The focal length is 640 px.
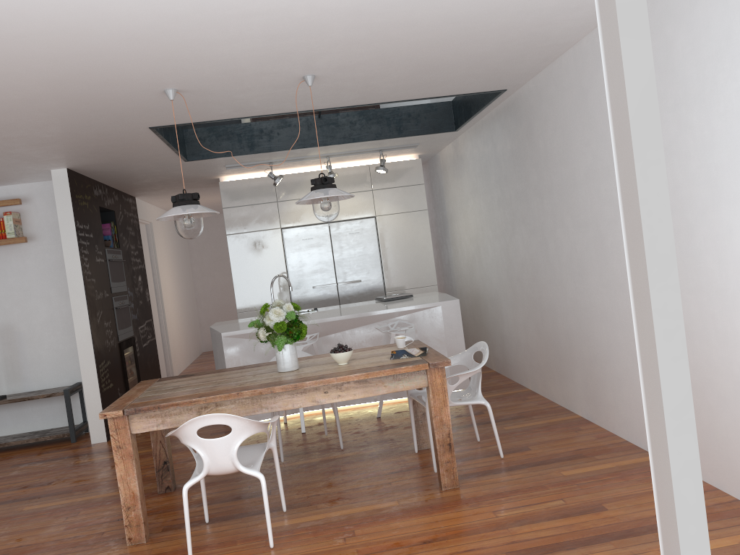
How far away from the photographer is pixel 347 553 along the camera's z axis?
3.00 m

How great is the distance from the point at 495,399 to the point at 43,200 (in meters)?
4.69

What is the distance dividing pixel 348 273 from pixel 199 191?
8.07 feet

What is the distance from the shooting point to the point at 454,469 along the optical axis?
3616 millimetres

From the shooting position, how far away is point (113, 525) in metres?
3.75

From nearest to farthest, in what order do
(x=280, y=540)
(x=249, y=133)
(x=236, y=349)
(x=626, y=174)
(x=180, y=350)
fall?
1. (x=626, y=174)
2. (x=280, y=540)
3. (x=236, y=349)
4. (x=249, y=133)
5. (x=180, y=350)

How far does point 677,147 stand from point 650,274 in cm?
170

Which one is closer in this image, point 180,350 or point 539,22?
point 539,22

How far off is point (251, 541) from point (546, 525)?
4.81 feet

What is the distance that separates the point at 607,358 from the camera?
13.6ft

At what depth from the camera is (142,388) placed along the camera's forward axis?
3992 millimetres

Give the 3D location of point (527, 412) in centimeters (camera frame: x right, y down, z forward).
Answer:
(123, 105, 498)

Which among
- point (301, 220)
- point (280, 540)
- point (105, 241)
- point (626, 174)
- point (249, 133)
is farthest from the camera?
point (301, 220)

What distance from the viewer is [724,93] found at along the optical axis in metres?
2.74

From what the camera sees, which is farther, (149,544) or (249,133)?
(249,133)

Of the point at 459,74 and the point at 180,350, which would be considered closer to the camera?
the point at 459,74

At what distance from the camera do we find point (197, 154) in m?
6.18

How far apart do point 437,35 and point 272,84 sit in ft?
3.66

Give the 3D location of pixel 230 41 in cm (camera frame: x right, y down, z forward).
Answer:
(-69, -117, 317)

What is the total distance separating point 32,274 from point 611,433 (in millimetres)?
5400

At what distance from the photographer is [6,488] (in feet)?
15.7

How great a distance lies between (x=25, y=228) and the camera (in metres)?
6.25

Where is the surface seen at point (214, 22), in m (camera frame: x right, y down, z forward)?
(-0.70, -1.16, 2.90)
